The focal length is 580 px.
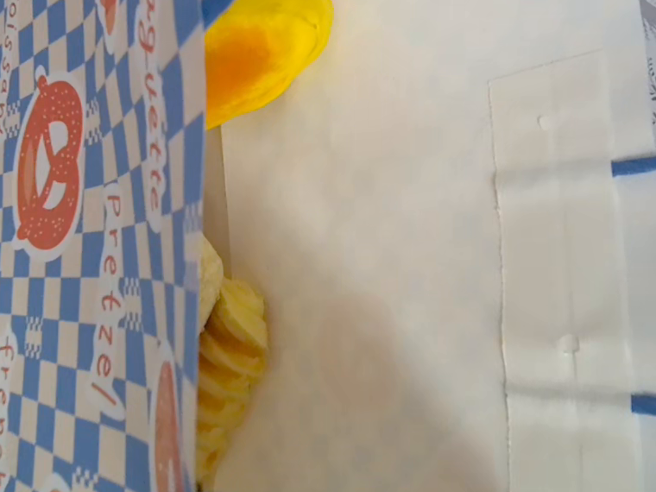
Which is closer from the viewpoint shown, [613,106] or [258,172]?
[613,106]

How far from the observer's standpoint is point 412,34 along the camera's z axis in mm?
275

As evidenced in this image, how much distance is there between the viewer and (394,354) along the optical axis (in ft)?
0.895

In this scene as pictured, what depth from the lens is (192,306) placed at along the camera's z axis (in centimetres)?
8.5

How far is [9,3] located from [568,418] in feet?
0.788

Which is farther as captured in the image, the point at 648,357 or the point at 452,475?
the point at 452,475

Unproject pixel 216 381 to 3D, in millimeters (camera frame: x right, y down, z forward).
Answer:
(-57, 62, 283)

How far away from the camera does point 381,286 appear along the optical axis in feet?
0.919

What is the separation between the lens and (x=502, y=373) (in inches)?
9.91

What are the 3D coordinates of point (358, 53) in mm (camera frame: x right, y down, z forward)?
(12, -89, 290)

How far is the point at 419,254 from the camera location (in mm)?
272

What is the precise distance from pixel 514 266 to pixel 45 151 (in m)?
0.185

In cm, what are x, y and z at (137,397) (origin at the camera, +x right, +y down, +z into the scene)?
(-3.6, 2.6, 10.4)

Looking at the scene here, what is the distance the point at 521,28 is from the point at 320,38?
0.297 ft

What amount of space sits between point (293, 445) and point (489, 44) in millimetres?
192

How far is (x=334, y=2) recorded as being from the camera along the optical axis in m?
0.294

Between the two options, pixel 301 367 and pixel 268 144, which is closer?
pixel 301 367

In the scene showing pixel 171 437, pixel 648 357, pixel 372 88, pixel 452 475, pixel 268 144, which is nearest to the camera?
pixel 171 437

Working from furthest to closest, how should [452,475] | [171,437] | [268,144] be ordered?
[268,144] → [452,475] → [171,437]

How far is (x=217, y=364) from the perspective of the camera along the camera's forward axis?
0.932ft

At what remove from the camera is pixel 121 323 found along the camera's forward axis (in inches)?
4.31

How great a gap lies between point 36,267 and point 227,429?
0.176 m

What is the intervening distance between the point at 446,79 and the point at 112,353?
0.663 ft
